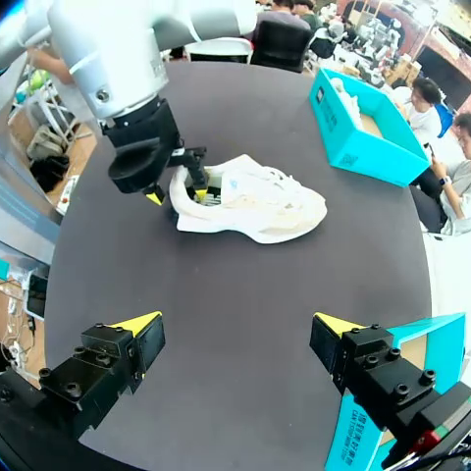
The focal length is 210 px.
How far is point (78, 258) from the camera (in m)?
0.335
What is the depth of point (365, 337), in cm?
6.8
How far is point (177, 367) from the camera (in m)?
0.296
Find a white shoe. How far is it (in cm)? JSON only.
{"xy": [265, 205], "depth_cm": 31.4}
